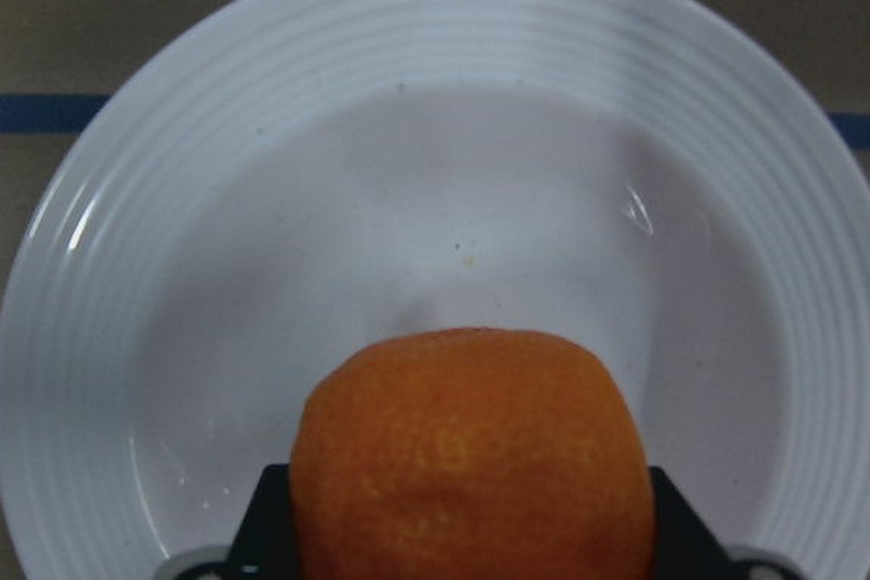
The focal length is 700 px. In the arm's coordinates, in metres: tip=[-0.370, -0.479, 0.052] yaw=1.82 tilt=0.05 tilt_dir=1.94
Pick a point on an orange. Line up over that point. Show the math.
Orange: at (469, 471)
Going straight down, the gripper lands at: (458, 497)
Gap right in the picture ≈ -0.001 m
Gap up in the picture ≈ 0.016 m
Picture right, in the arm's axes = (cos(yaw), sin(yaw)) = (cos(1.82), sin(1.82)) = (-0.247, 0.969)
Picture up, in the arm's axes = (-sin(yaw), cos(yaw)) = (-0.969, -0.247)
Move = gap right · picture right + gap up · picture up = -0.001 · (-0.247, 0.969) + 0.016 · (-0.969, -0.247) = (-0.015, -0.005) m
New position = tip + move = (-0.370, -0.479) + (-0.015, -0.005) = (-0.385, -0.484) m
Length of the move = √((-0.015)² + (-0.005)²) = 0.016 m
Lined up before moving (within 0.02 m)? 0.016 < 0.02, so yes
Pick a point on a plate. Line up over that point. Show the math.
Plate: at (428, 137)
Going straight down, the gripper lands at: (458, 497)
Gap right in the picture ≈ -0.004 m
Gap up in the picture ≈ 0.084 m
Picture right, in the arm's axes = (cos(yaw), sin(yaw)) = (cos(1.82), sin(1.82)) = (-0.247, 0.969)
Picture up, in the arm's axes = (-sin(yaw), cos(yaw)) = (-0.969, -0.247)
Move = gap right · picture right + gap up · picture up = -0.004 · (-0.247, 0.969) + 0.084 · (-0.969, -0.247) = (-0.080, -0.025) m
New position = tip + move = (-0.370, -0.479) + (-0.080, -0.025) = (-0.450, -0.504) m
Length of the move = √((-0.080)² + (-0.025)²) = 0.084 m
Lined up before moving (within 0.02 m)? 0.084 ≥ 0.02, so no
